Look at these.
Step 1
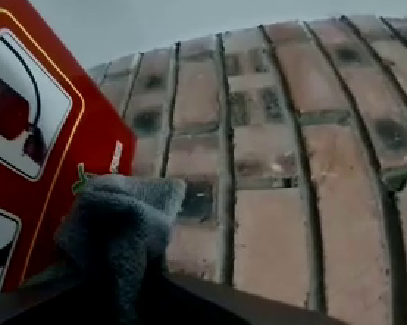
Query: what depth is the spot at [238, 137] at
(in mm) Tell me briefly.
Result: Depth: 205 mm.
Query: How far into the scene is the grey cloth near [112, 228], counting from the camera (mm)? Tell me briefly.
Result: 102 mm.
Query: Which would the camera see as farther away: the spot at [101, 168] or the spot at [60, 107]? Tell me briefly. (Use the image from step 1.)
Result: The spot at [101, 168] is further.
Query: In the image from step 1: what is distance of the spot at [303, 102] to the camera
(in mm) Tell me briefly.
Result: Approximately 213 mm.
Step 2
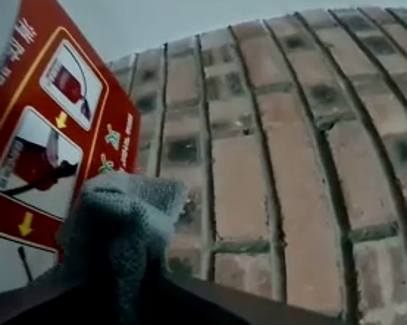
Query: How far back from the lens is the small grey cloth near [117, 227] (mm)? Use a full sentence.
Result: The camera is 102 mm from the small grey cloth near [117, 227].
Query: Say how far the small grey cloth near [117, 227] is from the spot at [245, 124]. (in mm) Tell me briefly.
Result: approx 200 mm
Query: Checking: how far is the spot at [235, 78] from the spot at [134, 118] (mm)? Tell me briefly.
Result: Estimated: 150 mm.
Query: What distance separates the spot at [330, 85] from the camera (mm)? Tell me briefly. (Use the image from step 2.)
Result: Somewhere near 268 mm.
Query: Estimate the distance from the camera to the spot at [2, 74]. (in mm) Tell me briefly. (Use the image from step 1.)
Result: It's 72 mm away.
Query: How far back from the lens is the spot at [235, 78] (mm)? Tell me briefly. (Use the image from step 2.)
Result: 305 mm from the camera.
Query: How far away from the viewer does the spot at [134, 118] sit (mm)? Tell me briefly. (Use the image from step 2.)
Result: The spot at [134, 118] sits about 258 mm away.
